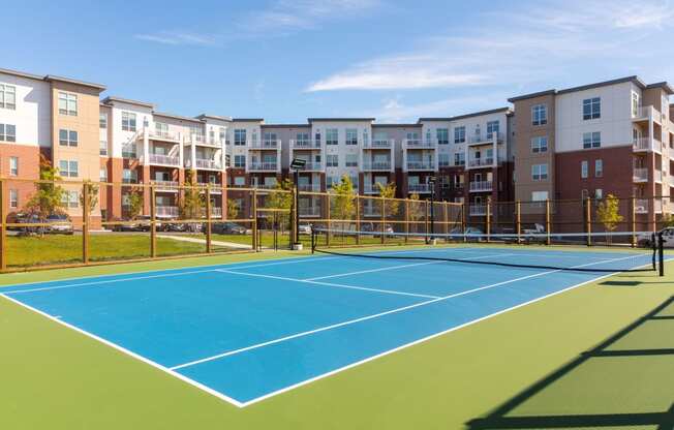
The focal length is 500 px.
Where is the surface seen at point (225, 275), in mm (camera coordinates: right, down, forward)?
(-3015, 1641, 13633)

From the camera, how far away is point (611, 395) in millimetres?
4367

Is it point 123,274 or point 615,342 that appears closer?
point 615,342

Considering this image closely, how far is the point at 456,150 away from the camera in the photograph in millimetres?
72688

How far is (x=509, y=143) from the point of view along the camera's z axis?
66.9m

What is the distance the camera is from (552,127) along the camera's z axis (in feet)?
177

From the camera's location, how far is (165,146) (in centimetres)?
6750

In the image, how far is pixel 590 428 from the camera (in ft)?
12.1

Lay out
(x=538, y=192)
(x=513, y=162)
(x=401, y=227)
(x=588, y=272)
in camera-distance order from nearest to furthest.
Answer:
(x=588, y=272) < (x=401, y=227) < (x=538, y=192) < (x=513, y=162)

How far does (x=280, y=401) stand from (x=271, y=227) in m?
23.2

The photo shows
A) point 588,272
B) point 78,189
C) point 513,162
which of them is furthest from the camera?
point 513,162

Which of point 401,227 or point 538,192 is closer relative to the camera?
point 401,227

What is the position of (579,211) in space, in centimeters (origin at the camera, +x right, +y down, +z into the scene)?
(2293, -34, 4753)

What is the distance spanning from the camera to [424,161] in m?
74.2

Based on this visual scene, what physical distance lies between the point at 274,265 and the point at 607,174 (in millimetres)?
44866

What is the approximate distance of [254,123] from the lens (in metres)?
76.7

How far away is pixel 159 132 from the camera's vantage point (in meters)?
66.3

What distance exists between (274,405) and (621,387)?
10.3ft

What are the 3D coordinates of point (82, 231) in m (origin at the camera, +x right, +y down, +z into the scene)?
(-8.56, 0.54, 16.88)

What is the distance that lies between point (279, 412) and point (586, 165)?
5480 cm

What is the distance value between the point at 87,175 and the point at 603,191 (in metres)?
53.5

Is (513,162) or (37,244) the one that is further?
(513,162)

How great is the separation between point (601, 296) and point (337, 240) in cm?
1888
